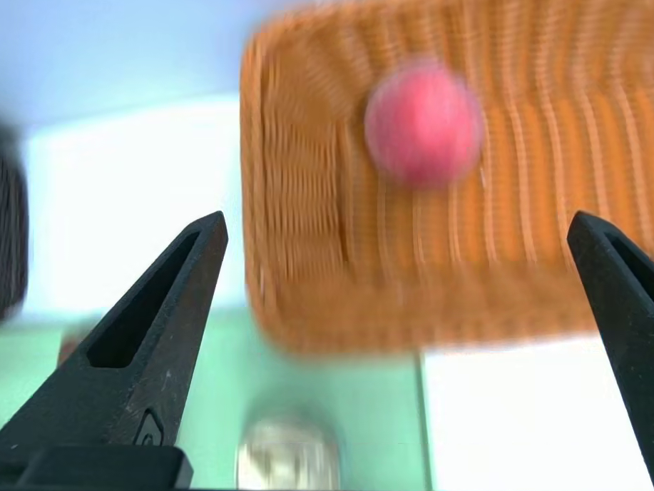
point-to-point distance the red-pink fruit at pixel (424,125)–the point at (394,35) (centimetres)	7.0
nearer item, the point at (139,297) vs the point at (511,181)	point at (139,297)
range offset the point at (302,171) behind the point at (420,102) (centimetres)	5.7
